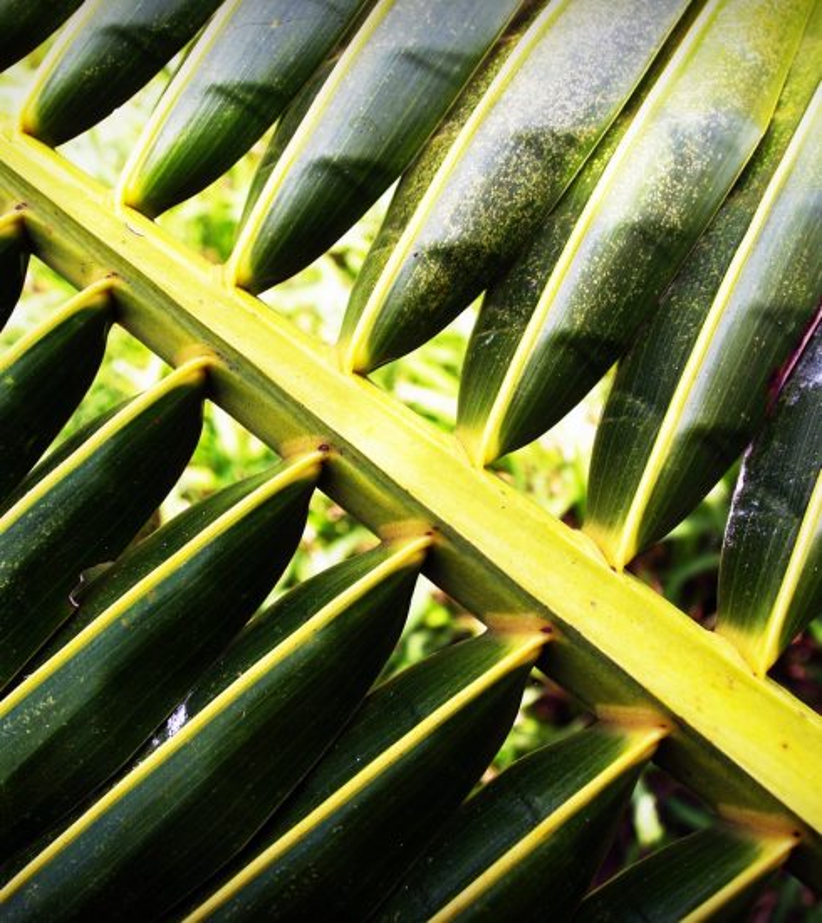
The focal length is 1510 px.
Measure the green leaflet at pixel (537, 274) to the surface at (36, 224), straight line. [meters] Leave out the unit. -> 0.148
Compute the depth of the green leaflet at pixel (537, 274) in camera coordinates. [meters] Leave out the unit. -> 0.431
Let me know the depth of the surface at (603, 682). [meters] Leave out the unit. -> 0.401
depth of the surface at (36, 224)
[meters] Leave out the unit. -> 0.443
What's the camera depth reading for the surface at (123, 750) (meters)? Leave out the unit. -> 0.406
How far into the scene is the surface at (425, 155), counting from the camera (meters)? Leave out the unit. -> 0.443
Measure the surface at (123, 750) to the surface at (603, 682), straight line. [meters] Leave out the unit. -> 0.130
